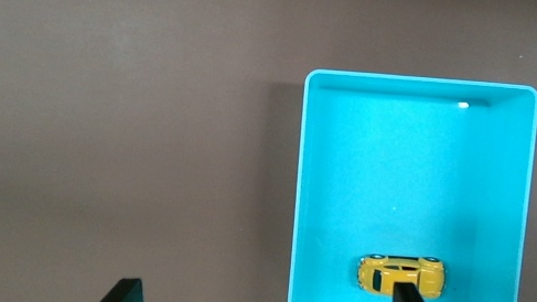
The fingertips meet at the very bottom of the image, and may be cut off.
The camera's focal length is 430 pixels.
What's the horizontal offset of the turquoise bin at (415, 164) from the tool tip in this view?
1: left 16.0 cm 2: right 16.0 cm
2: right 16.0 cm
If I'm looking through this camera, how far away is the yellow beetle car at (378, 271)?
1: 10.9 cm 2: 5.0 cm 3: 23.8 cm 4: 51.9 cm
4: 51.9 cm
what depth is the turquoise bin at (415, 164) at
1: 31.2 cm 2: 53.5 cm 3: 18.2 cm 4: 91.9 cm
2: 53.5 cm
how far sideways is the yellow beetle car at (378, 271) from the tool tip
1: right 11.1 cm 2: left 11.1 cm
1: right 11.1 cm
